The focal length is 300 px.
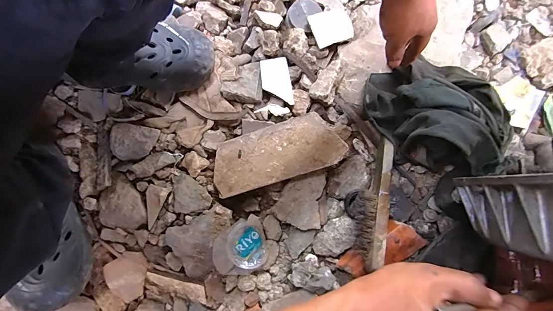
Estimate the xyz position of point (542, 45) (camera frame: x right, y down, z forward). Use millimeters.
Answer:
(504, -208, 561)

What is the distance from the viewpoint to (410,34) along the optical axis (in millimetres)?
337

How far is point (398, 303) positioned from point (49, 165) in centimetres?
46.9

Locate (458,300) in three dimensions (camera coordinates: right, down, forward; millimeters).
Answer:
(136, 108, 221)

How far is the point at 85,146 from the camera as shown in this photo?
52.4cm

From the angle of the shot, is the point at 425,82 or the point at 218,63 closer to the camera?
the point at 425,82

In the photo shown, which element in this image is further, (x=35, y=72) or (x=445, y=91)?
(x=445, y=91)

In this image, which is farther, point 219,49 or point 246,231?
point 219,49

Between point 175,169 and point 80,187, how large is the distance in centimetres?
15.5

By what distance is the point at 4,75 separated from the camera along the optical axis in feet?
0.896

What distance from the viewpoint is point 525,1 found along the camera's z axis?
607 mm

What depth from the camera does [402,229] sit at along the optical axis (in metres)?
0.475

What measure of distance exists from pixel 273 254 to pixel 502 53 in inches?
22.99

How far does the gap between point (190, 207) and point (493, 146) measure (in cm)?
47.2

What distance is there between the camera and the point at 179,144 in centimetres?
53.1

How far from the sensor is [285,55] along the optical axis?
55.5 centimetres

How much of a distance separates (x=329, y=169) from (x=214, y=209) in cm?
21.3

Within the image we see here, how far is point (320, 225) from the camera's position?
19.62 inches

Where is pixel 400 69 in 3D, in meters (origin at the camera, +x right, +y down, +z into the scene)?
(0.219, -0.152, 0.522)

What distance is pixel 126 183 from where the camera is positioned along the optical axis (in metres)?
0.508

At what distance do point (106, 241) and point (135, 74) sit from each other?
283 millimetres

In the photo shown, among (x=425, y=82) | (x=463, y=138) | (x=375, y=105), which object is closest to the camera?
(x=463, y=138)

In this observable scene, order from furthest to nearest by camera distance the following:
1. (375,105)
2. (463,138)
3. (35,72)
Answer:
(375,105) → (463,138) → (35,72)
